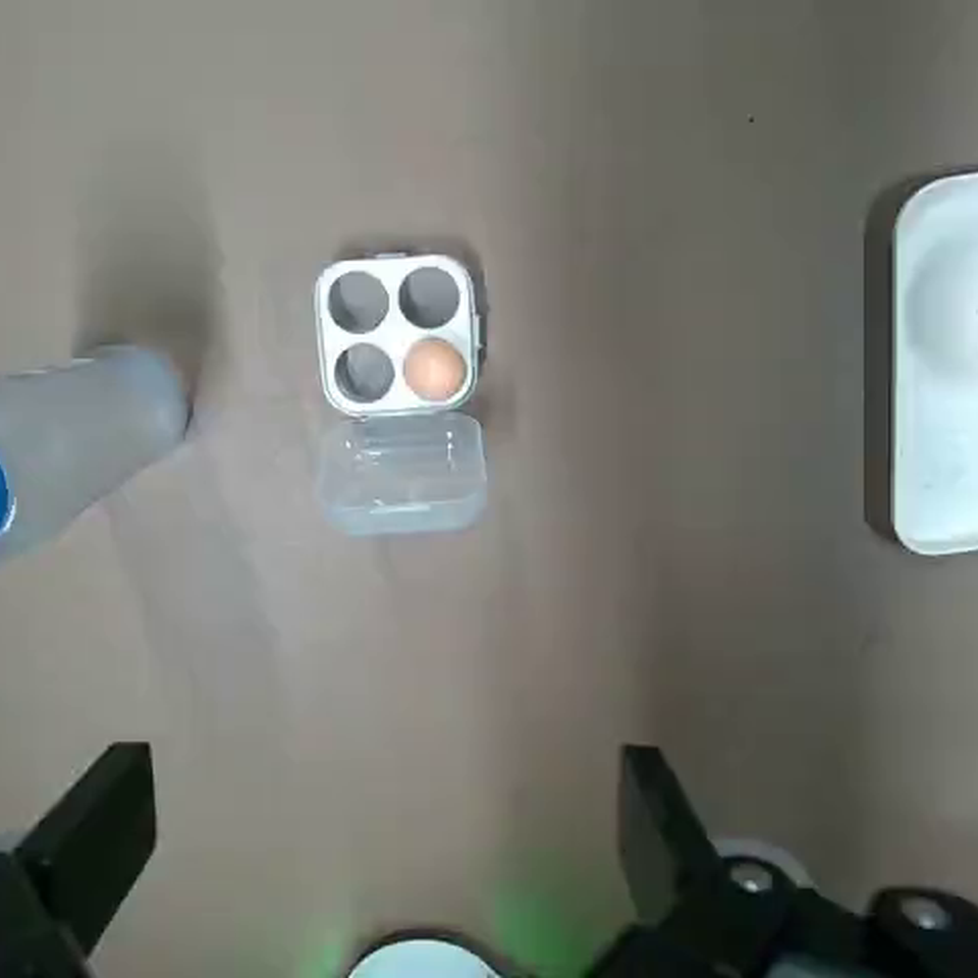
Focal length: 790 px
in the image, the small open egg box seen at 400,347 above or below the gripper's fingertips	Above.
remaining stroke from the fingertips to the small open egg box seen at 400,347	38.3 cm.
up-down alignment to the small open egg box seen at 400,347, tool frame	10.4 cm up.
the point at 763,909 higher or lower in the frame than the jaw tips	Lower.
